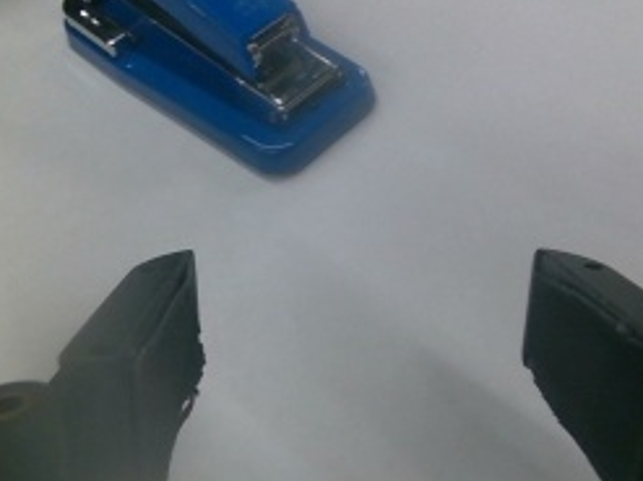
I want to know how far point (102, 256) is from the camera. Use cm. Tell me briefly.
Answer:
16.7 cm or so.
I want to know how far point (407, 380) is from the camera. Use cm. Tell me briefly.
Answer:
13.5 cm or so.
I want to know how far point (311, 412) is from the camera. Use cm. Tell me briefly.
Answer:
13.3 cm or so.
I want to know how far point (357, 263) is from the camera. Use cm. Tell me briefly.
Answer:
15.5 cm or so.
